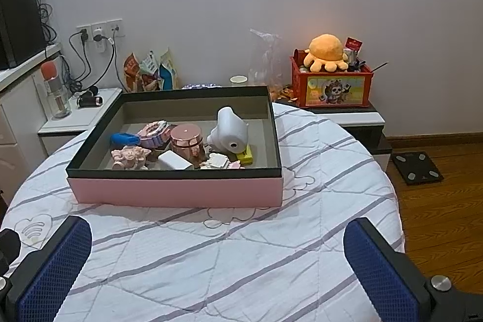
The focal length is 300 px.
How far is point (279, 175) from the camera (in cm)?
34.2
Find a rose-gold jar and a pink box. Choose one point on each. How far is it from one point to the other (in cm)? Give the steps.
Rose-gold jar: at (187, 142), depth: about 41.2 cm
Pink box: at (258, 184), depth: about 34.9 cm
Gap across the image: about 10.1 cm
Depth gap = 41.2 - 34.9 = 6.3 cm
Distance = sqrt(gap across the image^2 + depth gap^2) = sqrt(10.1^2 + 6.3^2) = 11.9 cm
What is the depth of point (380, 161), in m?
1.164
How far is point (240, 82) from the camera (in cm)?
130.2
